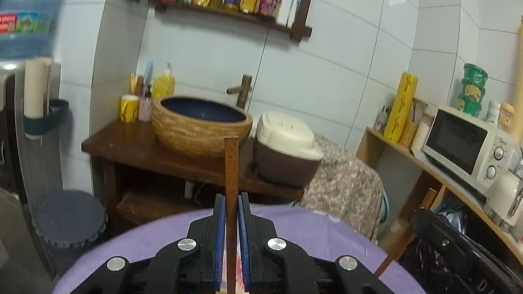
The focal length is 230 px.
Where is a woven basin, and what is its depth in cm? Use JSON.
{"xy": [201, 126], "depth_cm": 69.2}
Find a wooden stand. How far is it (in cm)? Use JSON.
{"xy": [141, 152], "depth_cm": 72.1}
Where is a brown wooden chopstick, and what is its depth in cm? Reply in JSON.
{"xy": [231, 175], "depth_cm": 11.1}
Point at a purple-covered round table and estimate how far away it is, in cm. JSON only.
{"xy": [141, 249], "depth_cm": 36.3}
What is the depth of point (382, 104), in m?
1.104
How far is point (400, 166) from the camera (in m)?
1.014
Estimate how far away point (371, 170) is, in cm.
78.6
